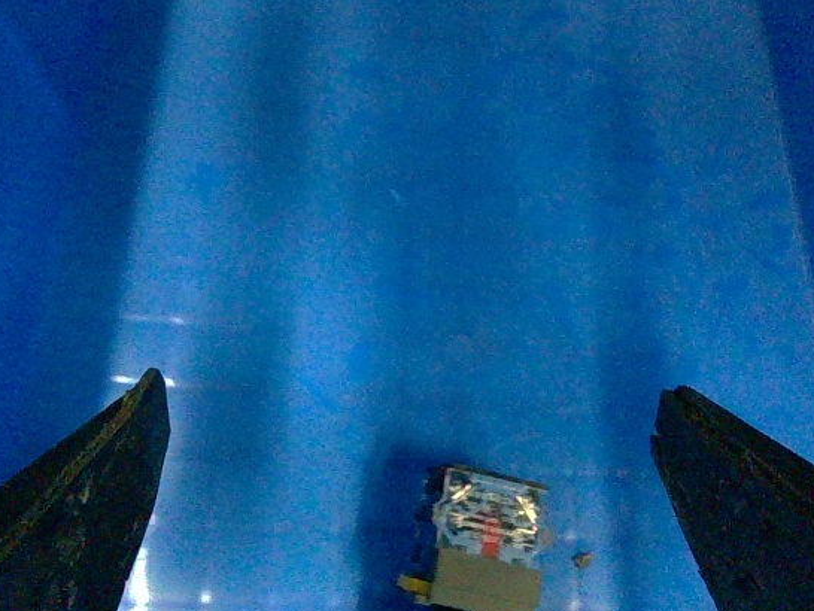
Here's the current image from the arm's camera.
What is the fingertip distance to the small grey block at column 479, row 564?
9.4 cm
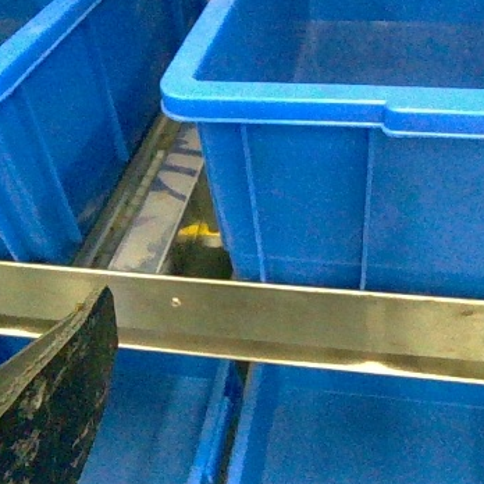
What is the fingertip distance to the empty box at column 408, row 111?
16.8 cm
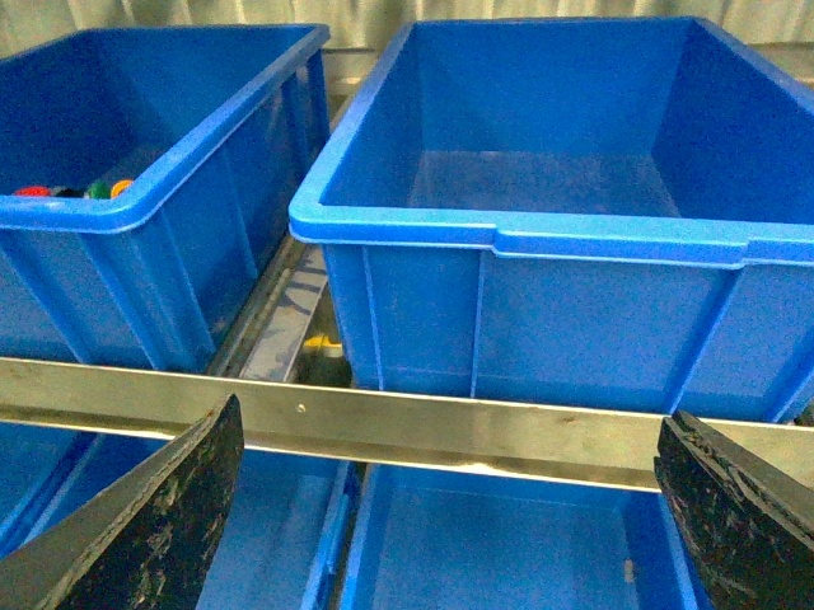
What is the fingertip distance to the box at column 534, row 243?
17.1 cm
